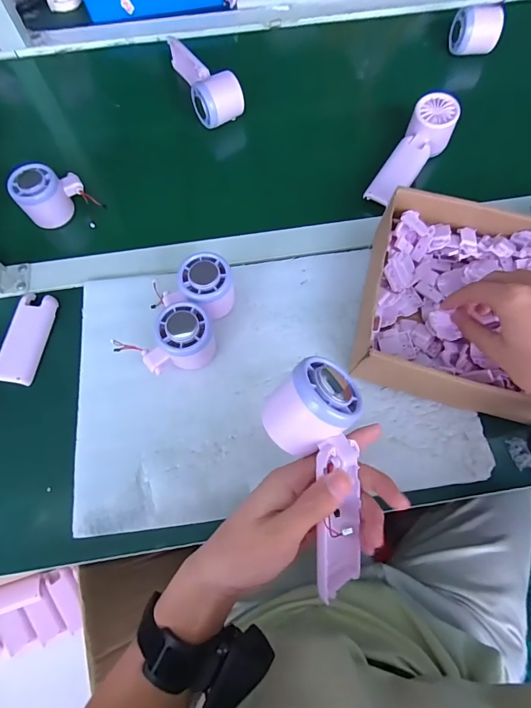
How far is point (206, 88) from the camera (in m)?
0.534
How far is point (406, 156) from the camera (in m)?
0.473
